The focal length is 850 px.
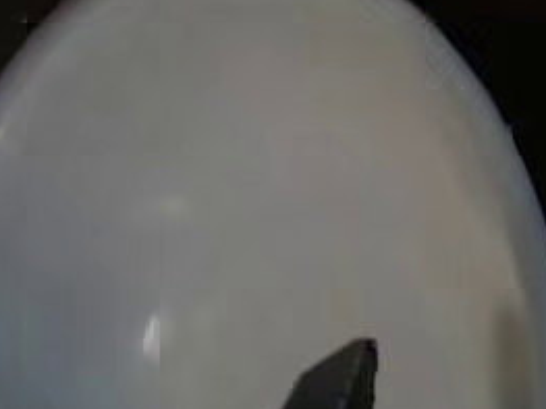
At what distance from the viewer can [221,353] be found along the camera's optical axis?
17.1cm

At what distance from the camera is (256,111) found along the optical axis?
151 millimetres

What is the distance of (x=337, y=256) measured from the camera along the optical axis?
0.151m

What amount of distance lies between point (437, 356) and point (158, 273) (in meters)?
0.066

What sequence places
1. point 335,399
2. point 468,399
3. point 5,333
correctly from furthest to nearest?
point 5,333 > point 468,399 > point 335,399

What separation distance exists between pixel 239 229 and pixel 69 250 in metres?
0.037

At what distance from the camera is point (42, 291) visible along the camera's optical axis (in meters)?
0.180

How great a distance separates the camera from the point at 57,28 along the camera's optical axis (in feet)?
0.522

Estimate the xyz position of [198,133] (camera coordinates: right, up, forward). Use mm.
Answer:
(-13, 13, 160)

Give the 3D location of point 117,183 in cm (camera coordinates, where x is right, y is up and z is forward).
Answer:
(-2.9, 0.4, 17.3)

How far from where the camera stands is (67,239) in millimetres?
178

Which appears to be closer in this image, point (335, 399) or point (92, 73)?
point (335, 399)

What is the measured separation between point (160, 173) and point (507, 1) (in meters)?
0.072

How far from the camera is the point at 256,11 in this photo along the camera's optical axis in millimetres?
137

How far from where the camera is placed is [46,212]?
177 millimetres

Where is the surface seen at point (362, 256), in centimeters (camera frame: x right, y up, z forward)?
(1.6, -0.9, 14.6)

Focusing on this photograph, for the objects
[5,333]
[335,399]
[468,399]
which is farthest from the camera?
[5,333]

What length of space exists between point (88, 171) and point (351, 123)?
5.9cm

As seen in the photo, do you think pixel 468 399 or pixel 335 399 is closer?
pixel 335 399

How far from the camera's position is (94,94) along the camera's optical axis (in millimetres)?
164
